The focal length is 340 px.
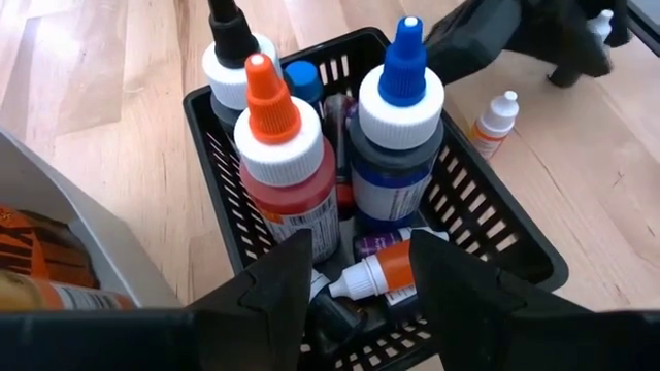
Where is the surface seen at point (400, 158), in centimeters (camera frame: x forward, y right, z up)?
(11.4, 2.3, 1.0)

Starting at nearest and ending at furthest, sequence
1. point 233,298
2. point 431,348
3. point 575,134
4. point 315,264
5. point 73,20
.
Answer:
point 233,298
point 431,348
point 315,264
point 575,134
point 73,20

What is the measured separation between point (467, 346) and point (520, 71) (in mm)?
228

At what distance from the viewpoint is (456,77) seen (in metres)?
0.161

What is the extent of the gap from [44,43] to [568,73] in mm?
413

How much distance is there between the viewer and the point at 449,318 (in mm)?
79

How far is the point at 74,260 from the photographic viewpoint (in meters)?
0.176

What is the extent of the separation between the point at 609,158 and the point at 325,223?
185 millimetres

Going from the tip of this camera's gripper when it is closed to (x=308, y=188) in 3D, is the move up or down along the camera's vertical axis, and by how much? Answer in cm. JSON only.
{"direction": "up", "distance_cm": 1.9}

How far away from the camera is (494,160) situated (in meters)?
0.204

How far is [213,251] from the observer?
18.9 centimetres

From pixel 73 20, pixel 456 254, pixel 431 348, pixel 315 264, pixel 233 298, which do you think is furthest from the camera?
pixel 73 20

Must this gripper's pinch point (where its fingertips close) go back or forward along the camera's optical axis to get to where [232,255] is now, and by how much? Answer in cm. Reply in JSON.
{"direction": "forward", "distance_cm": 2.1}

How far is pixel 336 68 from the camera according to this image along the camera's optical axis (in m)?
0.186

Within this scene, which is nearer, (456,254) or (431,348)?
(456,254)

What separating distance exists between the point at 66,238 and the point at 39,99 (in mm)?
143

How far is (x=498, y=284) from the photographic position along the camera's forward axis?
0.221 feet

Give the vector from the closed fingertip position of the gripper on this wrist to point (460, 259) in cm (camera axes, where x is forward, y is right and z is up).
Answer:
(-2.9, 2.1, 0.2)

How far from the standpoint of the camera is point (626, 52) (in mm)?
239

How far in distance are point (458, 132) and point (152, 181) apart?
0.185 m

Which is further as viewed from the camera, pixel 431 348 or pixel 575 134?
pixel 575 134

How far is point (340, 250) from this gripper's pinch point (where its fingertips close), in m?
0.074

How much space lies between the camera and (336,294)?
150 millimetres

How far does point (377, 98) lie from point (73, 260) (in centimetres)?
18.0

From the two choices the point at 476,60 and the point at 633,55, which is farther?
the point at 633,55

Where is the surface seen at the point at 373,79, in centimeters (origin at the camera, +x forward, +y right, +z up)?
(10.8, 1.3, 3.5)

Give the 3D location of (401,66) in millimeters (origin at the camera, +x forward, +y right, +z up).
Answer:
(91, 19, 33)
